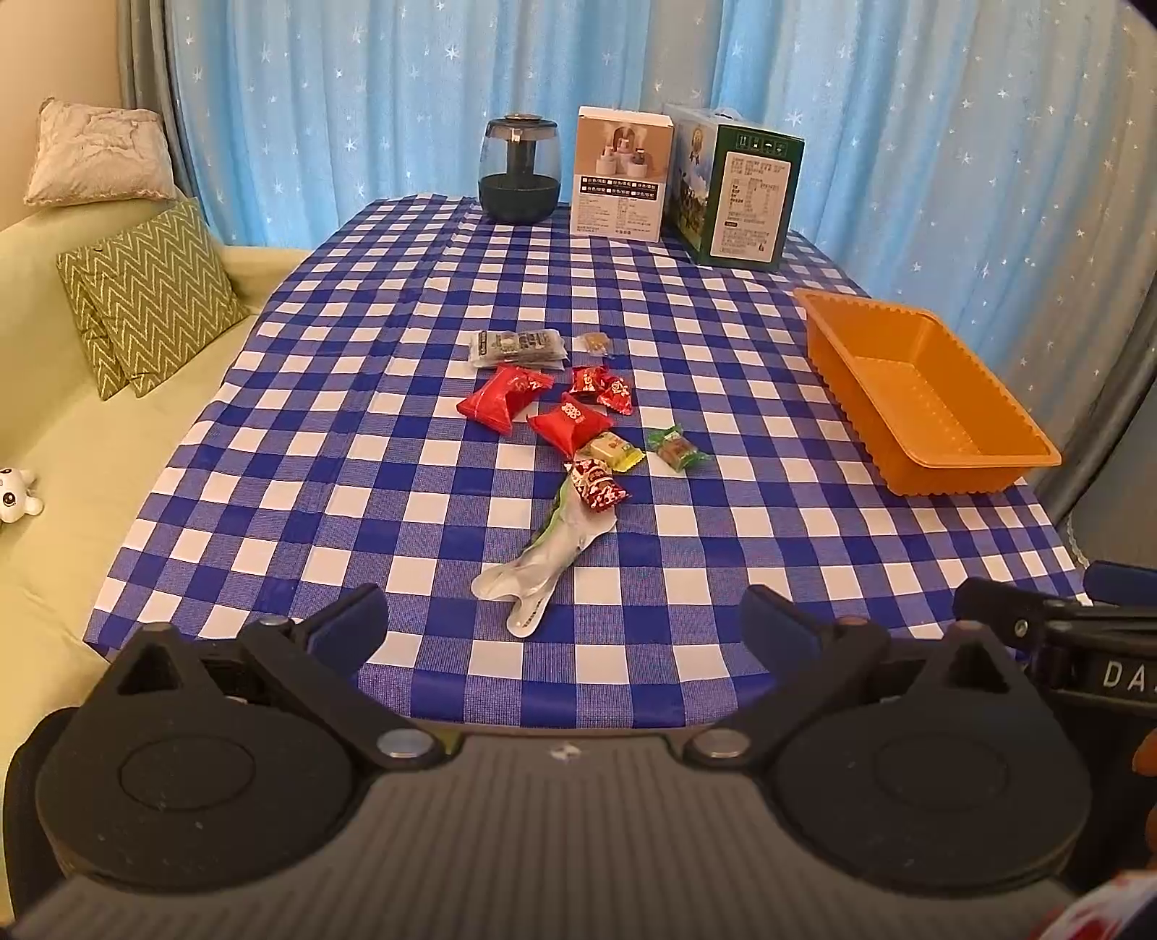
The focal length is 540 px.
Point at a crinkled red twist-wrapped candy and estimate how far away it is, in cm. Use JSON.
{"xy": [597, 382], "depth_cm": 43.9}
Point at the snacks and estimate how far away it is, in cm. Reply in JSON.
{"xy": [572, 427], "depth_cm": 38.5}
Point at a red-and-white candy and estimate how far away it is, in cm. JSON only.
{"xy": [597, 489], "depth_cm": 35.5}
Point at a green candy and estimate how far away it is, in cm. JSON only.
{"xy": [677, 449], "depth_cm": 39.3}
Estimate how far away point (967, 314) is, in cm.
89.0
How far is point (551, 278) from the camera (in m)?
0.621
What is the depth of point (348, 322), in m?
0.523
